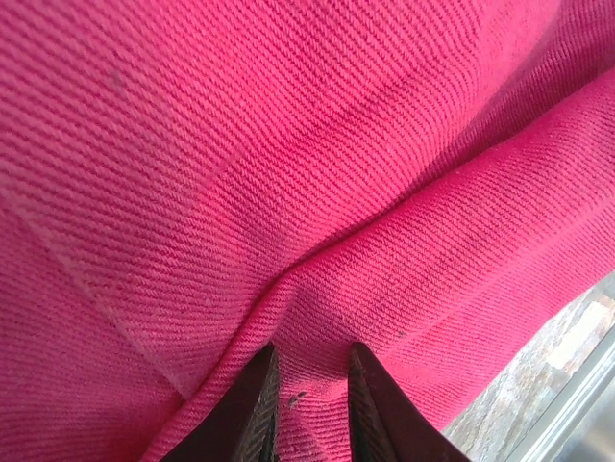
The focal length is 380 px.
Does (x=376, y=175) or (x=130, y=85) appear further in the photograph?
(x=376, y=175)

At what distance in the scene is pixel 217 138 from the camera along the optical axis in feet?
0.237

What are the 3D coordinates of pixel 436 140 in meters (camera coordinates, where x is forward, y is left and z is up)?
(0.096, -0.033, 0.024)

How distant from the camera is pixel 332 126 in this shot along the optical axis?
81 millimetres

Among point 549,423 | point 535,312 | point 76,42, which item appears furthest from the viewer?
point 549,423

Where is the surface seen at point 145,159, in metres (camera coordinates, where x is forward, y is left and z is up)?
(0.066, 0.029, 0.013)

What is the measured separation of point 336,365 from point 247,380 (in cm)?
3.1

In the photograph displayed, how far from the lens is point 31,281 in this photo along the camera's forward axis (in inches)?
2.64

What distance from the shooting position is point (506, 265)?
0.104 meters

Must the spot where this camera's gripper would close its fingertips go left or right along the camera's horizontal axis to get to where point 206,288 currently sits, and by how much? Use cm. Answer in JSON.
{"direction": "left", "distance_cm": 2.3}

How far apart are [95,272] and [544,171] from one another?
111 mm

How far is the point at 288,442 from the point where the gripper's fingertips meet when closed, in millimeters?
24

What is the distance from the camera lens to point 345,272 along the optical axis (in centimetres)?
9.1

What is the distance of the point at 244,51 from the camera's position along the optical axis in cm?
6.8

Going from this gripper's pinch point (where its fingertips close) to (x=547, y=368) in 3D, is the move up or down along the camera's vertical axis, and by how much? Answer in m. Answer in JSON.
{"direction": "down", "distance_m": 0.060}

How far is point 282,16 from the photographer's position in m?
0.068

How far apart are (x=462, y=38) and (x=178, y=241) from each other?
2.96 inches

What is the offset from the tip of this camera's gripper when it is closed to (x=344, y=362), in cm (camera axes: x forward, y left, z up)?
(0.0, -0.8, 0.0)

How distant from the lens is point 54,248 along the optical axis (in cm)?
6.5

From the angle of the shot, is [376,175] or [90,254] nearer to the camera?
[90,254]

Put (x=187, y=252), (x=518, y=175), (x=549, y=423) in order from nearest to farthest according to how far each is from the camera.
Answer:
(x=187, y=252), (x=518, y=175), (x=549, y=423)

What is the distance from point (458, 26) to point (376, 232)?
1.93 inches

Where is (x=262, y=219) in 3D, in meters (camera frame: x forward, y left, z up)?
(0.082, 0.009, 0.003)

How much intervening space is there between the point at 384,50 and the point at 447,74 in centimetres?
1.9

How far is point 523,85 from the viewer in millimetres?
107
